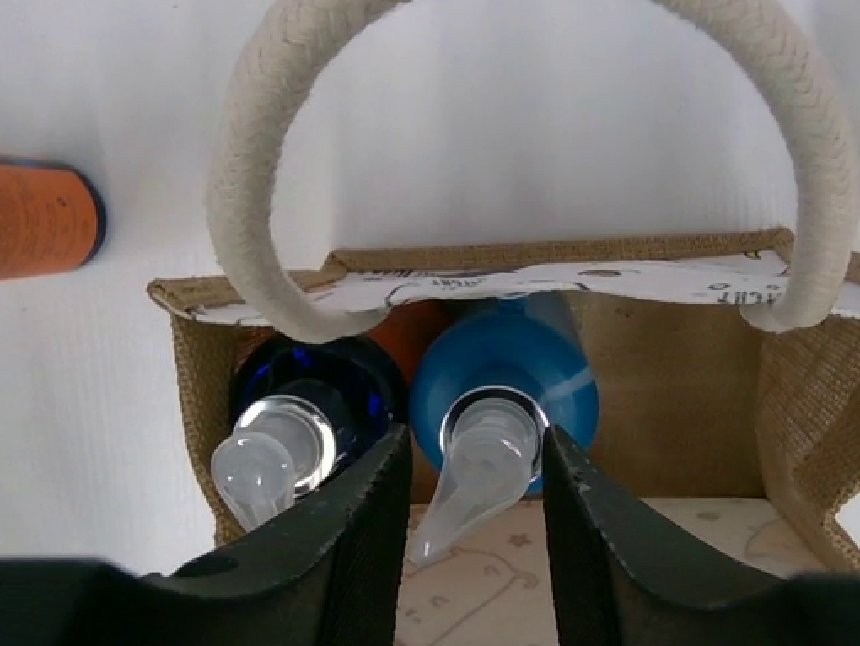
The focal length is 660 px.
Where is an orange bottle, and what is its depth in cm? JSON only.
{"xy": [19, 215], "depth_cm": 27.3}
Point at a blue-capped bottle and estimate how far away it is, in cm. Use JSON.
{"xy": [516, 365], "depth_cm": 18.3}
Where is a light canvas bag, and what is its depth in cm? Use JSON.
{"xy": [677, 376], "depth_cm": 32.0}
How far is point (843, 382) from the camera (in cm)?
19.8
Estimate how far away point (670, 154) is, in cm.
30.5
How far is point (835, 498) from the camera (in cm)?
17.1
